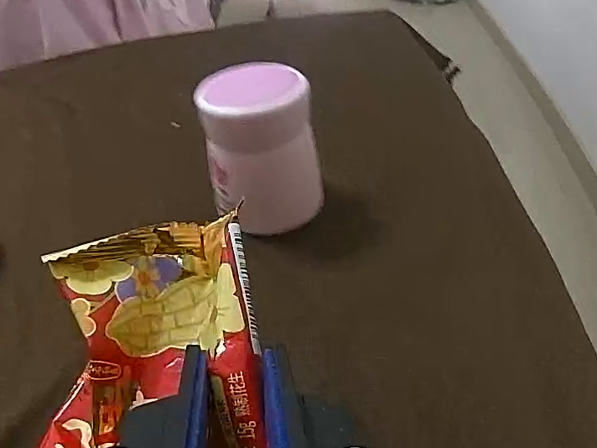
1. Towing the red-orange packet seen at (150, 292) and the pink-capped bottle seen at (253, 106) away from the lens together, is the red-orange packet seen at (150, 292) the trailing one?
Yes
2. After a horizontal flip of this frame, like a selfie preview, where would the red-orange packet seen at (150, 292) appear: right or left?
Right
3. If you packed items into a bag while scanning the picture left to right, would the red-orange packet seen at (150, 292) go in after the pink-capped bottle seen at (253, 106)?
No
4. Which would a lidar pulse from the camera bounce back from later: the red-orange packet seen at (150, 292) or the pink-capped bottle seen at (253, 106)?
The pink-capped bottle
